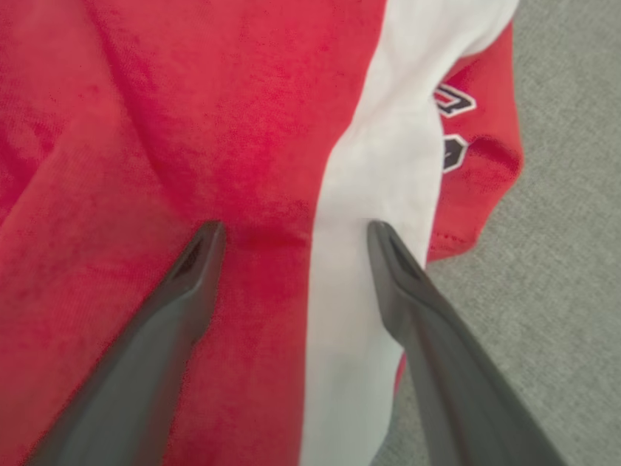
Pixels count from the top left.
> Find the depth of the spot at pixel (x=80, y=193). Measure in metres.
Around 0.103 meters
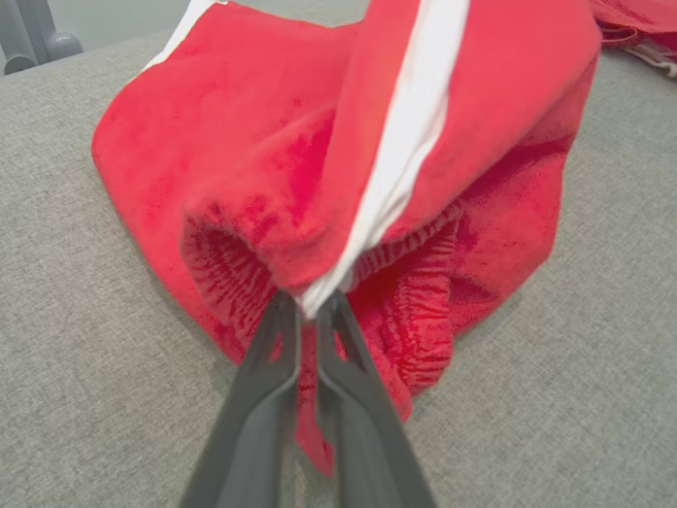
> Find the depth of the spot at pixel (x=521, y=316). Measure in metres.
Around 0.195 meters
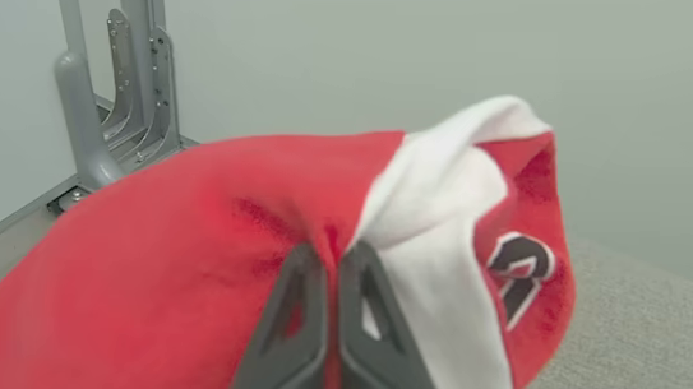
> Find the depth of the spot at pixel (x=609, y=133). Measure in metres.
Around 0.630 meters
